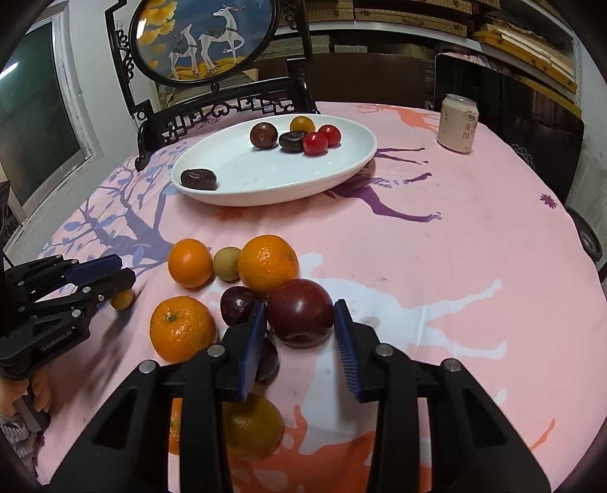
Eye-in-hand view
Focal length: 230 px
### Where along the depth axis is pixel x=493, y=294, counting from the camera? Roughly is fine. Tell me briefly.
Around 0.13 m.

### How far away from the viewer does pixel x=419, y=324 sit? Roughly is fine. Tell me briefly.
I'd estimate 0.13 m.

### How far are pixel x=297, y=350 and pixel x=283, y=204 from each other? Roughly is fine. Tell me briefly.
Straight line: 0.14 m.

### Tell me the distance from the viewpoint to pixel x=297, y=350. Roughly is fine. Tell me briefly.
0.13 m.

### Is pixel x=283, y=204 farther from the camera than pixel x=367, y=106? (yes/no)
no

